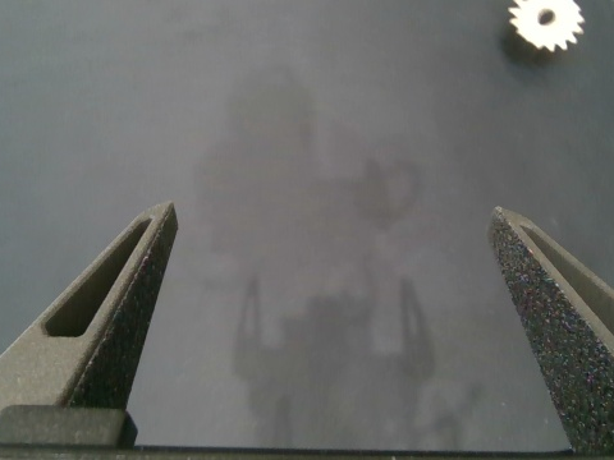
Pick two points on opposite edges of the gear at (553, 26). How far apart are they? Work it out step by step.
True span ≈ 4.2 cm
Opposite edges: (514, 26), (580, 26)
Span in pixels = 580 - 514 = 66 px
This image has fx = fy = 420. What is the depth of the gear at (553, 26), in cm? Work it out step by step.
Distance = focal length × true span / span in pixels = 420 × 4.2 / 66 = 26.7 cm
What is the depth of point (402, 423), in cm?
27.2
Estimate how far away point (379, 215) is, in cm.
29.0
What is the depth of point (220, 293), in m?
0.29
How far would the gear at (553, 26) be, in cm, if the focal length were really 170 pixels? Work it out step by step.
Distance = focal length × true span / span in pixels = 170 × 4.2 / 66 = 10.8 cm
